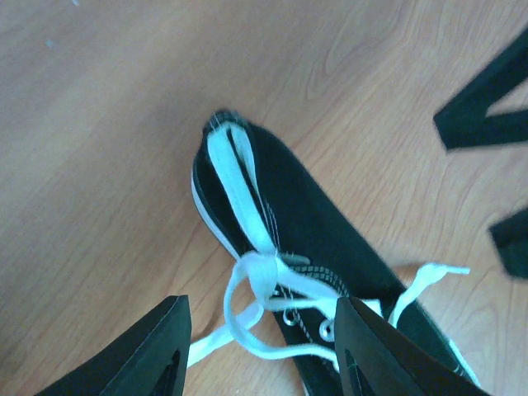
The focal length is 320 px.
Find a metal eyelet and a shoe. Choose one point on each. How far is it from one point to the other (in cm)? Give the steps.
Metal eyelet: at (327, 325), depth ≈ 14.0 cm
Shoe: at (303, 257), depth ≈ 15.9 cm
Difference across the image ≈ 2.7 cm
Depth difference = 15.9 - 14.0 = 1.9 cm
Total distance = √(difference across the image² + depth difference²) = √(2.7² + 1.9²) = 3.3 cm
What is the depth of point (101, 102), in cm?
20.6
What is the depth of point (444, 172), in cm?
23.2
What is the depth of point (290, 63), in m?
0.233
